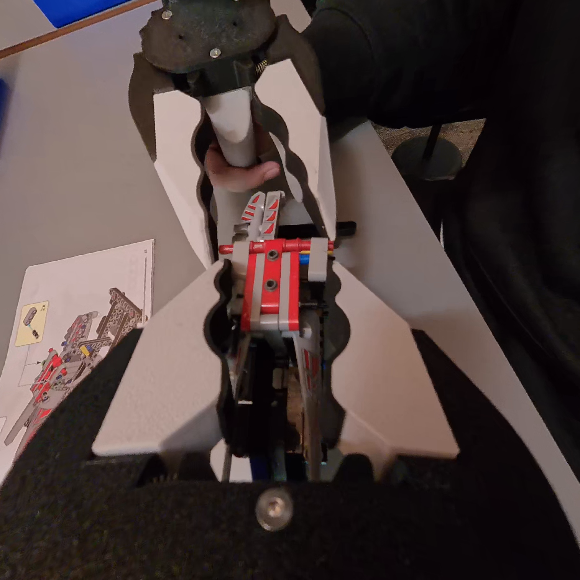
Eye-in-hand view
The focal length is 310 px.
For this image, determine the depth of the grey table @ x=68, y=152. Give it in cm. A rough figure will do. The camera is 34 centimetres from the grey table @ x=68, y=152.
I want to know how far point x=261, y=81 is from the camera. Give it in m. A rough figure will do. Close to 0.16 metres.
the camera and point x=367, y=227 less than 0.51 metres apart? Yes.
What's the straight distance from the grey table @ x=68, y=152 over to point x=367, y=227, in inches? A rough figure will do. 13 inches or so.
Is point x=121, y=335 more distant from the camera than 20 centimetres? Yes.
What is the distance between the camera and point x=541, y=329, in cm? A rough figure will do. About 19 centimetres.
